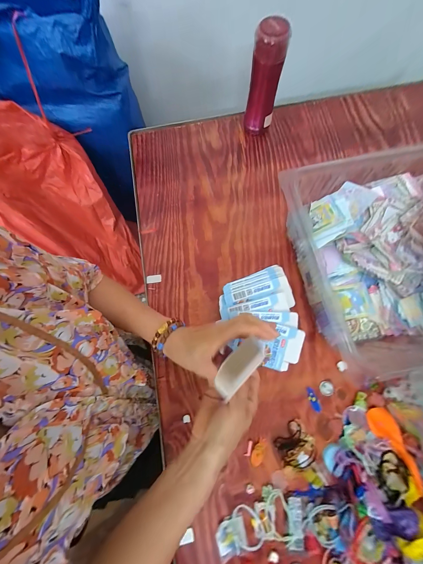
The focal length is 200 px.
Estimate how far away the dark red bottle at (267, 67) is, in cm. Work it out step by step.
Endpoints: (278, 15), (250, 133)
True size: about 27.4 cm
Size in pixels = sqrt((278 - 250)^2 + (133 - 15)^2) = 121 px
Depth = focal length * true size / size in pixels = 200 * 27.4 / 121 = 45.3 cm
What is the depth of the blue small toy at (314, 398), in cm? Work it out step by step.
Endpoints: (308, 387), (318, 413)
True size: about 5.0 cm
Size in pixels = sqrt((318 - 308)^2 + (413 - 387)^2) = 28 px
Depth = focal length * true size / size in pixels = 200 * 5.0 / 28 = 35.7 cm
